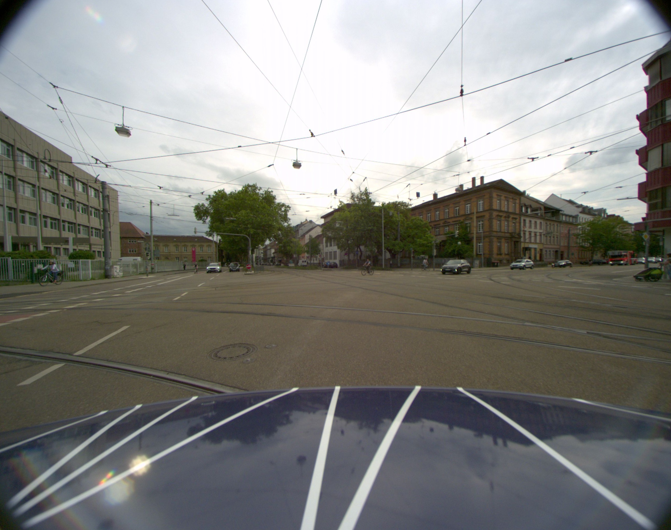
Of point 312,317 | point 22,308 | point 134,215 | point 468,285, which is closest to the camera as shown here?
point 312,317

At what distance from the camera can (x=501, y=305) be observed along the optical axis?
768 cm

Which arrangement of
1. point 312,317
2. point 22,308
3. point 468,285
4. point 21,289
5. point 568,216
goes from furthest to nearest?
point 568,216 → point 21,289 → point 468,285 → point 22,308 → point 312,317

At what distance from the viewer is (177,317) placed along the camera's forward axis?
7267mm

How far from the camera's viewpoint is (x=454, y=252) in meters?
49.1

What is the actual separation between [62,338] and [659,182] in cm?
2955

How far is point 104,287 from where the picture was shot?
16.1m

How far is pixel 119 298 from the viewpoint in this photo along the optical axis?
11.4 metres

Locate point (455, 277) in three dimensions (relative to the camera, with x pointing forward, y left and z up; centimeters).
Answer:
(1917, -973, -99)

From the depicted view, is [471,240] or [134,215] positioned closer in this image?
[134,215]

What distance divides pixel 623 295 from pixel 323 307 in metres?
11.9

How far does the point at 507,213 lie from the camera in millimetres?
46939

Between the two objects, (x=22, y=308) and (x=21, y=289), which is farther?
(x=21, y=289)

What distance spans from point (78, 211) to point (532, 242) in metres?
96.5

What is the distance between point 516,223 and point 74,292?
64.4 meters

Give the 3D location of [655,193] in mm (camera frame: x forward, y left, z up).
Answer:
(15619, -21320, 4717)

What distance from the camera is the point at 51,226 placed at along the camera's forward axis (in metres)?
42.6

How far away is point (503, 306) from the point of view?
7566 mm

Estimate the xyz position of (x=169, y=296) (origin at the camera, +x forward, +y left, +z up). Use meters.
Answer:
(11.76, 8.15, -1.54)

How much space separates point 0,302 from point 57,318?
6.72 metres

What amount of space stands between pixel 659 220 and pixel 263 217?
43997 mm

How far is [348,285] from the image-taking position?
13972 mm

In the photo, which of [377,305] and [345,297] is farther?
[345,297]
